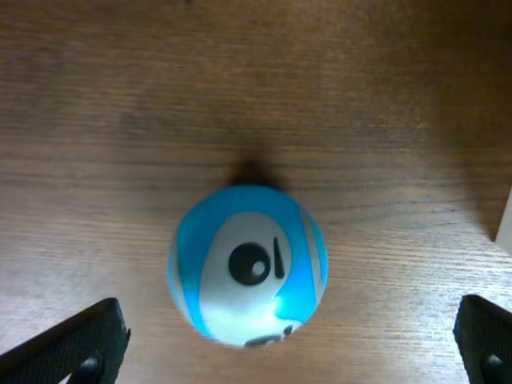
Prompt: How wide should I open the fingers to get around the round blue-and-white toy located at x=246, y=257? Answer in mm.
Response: 54

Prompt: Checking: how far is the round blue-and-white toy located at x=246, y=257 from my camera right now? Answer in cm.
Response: 10.6

